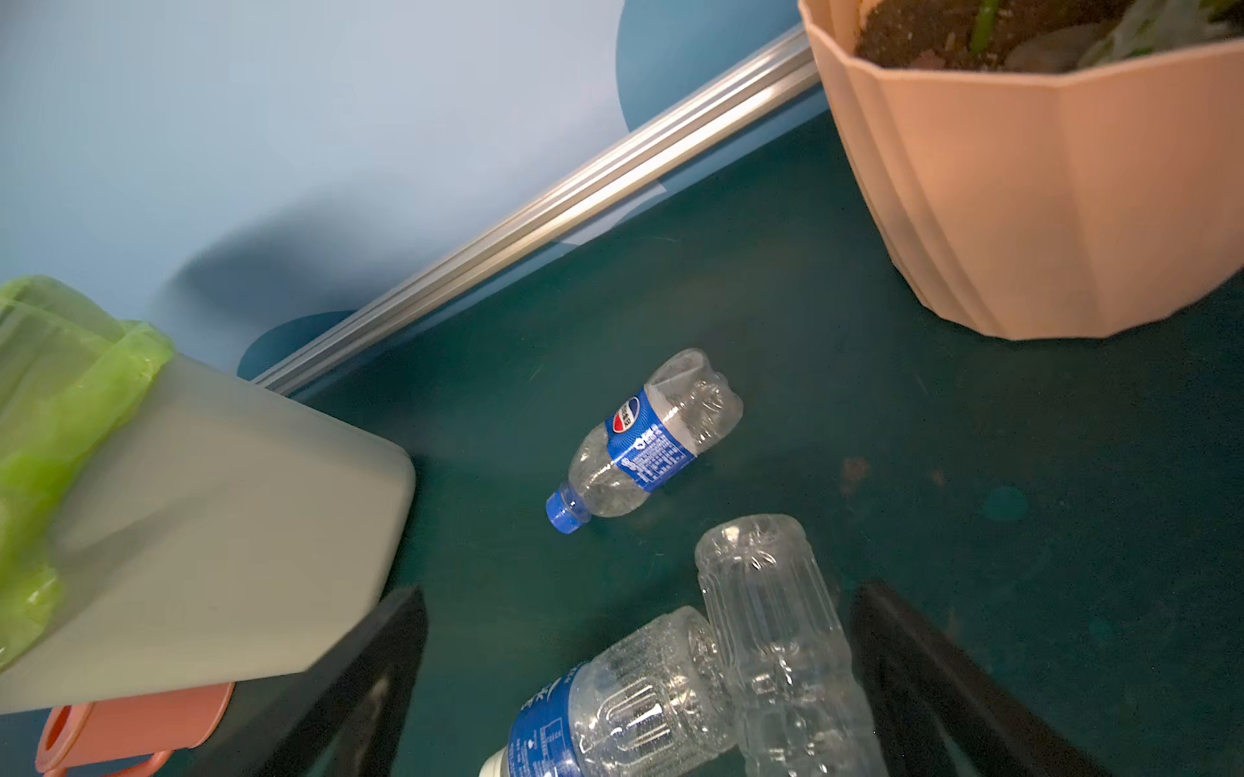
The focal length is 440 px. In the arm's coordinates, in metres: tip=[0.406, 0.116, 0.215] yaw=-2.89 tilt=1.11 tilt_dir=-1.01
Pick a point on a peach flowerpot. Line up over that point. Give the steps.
Peach flowerpot: pixel (1056, 192)
Where the gripper would land: (784, 626)
Offset right in the picture ≈ 0.128 m
Offset up in the picture ≈ 0.108 m
Picture right, in the arm's axes = (cos(yaw), sin(yaw)) = (cos(-2.89), sin(-2.89)) = (-0.969, -0.249)
Picture up, in the arm's axes = (-sin(yaw), cos(yaw)) = (0.249, -0.969)
Move = offset right × picture right + offset up × picture up = 0.128 × (-0.969, -0.249) + 0.108 × (0.249, -0.969) = (-0.097, -0.137) m
New position = tip + move = (0.406, 0.116) + (-0.097, -0.137) = (0.309, -0.021) m
Distance to move = √((-0.097)² + (-0.137)²) = 0.168 m
Lined up before moving (within 0.02 m)? 0.168 ≥ 0.02, so no
